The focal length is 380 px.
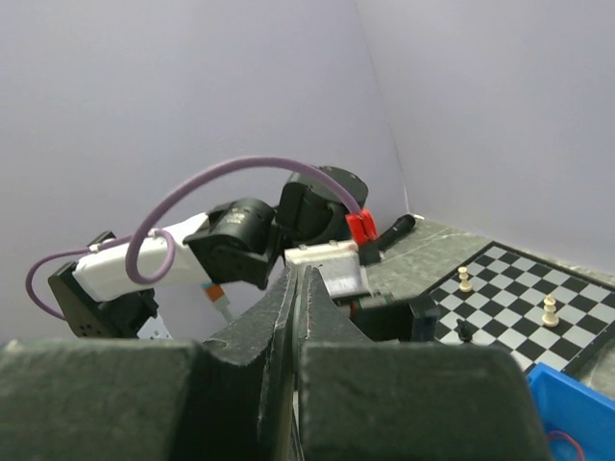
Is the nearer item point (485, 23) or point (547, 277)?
point (485, 23)

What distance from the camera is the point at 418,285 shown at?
35.00 inches

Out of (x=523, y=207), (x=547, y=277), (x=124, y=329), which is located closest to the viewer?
(x=124, y=329)

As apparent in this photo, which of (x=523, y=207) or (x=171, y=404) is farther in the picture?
(x=523, y=207)

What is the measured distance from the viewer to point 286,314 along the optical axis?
96 mm

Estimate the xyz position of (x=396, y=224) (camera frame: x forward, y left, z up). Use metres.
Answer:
(1.071, -0.231, 0.015)

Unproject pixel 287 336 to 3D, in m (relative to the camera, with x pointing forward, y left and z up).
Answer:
(0.084, 0.006, -0.024)

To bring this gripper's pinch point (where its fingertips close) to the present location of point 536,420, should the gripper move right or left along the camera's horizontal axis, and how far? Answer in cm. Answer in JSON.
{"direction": "right", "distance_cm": 2.3}

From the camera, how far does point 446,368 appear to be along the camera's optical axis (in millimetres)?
32

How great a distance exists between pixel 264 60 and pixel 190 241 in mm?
608

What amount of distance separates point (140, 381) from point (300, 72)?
922 mm

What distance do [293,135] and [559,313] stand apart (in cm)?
66.0

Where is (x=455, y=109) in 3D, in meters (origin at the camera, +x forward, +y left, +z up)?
(0.844, -0.315, 0.269)

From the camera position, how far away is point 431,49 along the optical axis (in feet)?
2.663

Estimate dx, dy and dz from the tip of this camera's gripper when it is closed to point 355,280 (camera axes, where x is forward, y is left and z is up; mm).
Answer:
(84, -30, -13)

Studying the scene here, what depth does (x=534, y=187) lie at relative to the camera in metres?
0.778

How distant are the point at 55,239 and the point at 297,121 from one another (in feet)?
1.828

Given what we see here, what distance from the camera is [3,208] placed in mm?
636

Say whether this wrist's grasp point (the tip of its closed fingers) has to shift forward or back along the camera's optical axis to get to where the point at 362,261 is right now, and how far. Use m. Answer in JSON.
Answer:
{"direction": "forward", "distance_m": 0.083}

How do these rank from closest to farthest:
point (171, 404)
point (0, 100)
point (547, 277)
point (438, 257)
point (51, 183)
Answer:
point (171, 404), point (0, 100), point (51, 183), point (547, 277), point (438, 257)

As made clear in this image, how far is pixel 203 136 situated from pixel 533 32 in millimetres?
641

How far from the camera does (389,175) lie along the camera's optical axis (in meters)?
1.097

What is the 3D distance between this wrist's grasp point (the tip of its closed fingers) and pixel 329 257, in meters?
0.080

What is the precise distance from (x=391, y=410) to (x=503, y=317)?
777mm

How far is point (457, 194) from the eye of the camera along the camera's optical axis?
38.14 inches

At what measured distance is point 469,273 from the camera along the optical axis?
83.7 cm

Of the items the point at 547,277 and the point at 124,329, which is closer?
the point at 124,329
